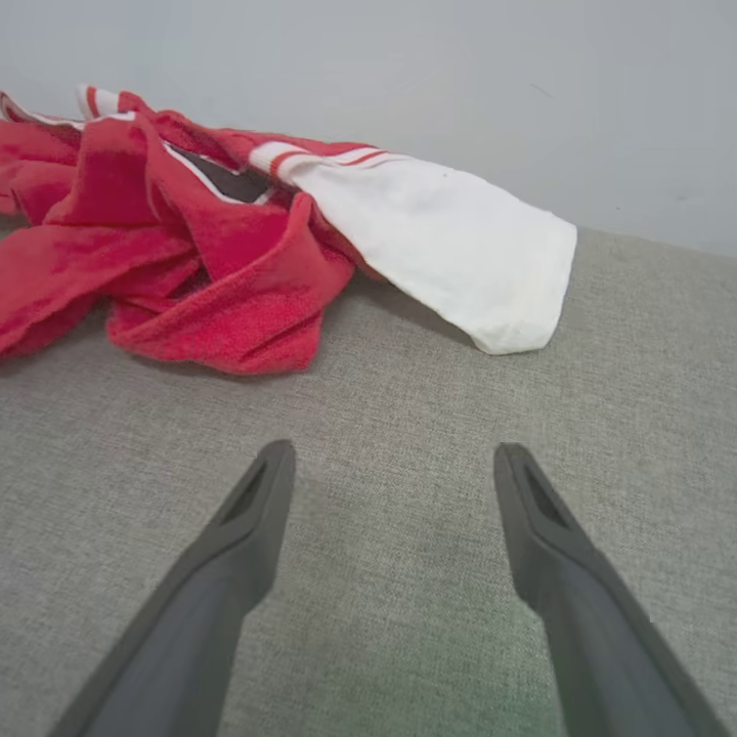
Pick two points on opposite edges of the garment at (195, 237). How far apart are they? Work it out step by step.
Actual size ~ 9.0 cm
Edge pixels: (194, 360), (196, 124)
Size in the image = sqrt((196 - 194)**2 + (360 - 124)**2) = 236 px
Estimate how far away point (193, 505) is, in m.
0.17
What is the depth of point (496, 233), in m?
0.23
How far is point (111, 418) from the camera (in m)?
0.18
